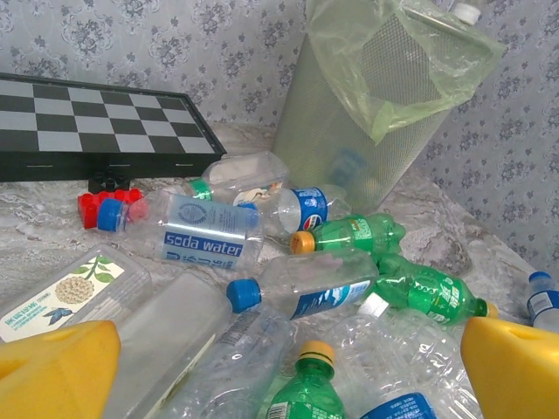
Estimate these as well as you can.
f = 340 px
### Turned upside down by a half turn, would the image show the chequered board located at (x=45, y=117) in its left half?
no

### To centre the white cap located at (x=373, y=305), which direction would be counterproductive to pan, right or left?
left

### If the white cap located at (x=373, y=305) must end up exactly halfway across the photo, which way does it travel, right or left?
left

